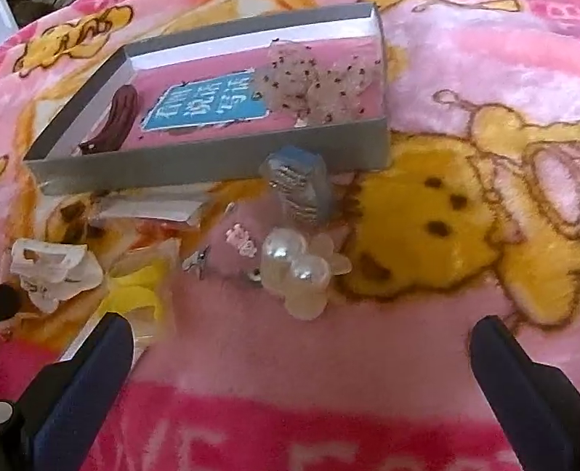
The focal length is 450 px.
For this image, determine the depth of the surface at x=13, y=167. (in mm)

417 millimeters

So how far away from us is the surface at x=46, y=134 in this picture in mm?

369 millimeters

What depth does the camera see the surface at x=395, y=35 at in mm?

415 millimeters

Which of the surface at x=163, y=97 and the surface at x=10, y=310 is the camera farther from?

The surface at x=163, y=97

The surface at x=395, y=35 from the surface at x=13, y=167, distance in mm?

432 millimeters

Tell me the distance between the surface at x=54, y=179 and the surface at x=163, y=97. (in mm)

148 millimeters

Depth estimate for the surface at x=54, y=179, please. (in mm)

341 millimeters

Camera-to-surface at x=280, y=98 range in mm?

329 millimeters

